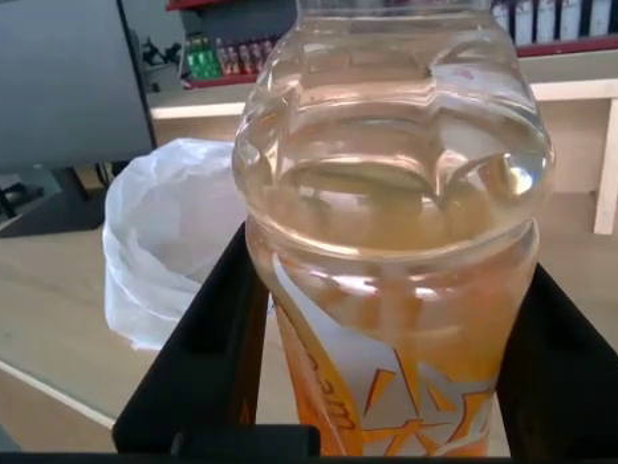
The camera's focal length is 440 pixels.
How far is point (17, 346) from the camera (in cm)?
52.4
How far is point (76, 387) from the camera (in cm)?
44.0
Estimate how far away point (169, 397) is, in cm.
6.9
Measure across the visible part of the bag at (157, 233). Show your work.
Real span ≈ 25.5 cm
Edges: (106, 313), (216, 142)
Apparent span = sqrt((216 - 106)^2 + (313 - 142)^2) = 203 px
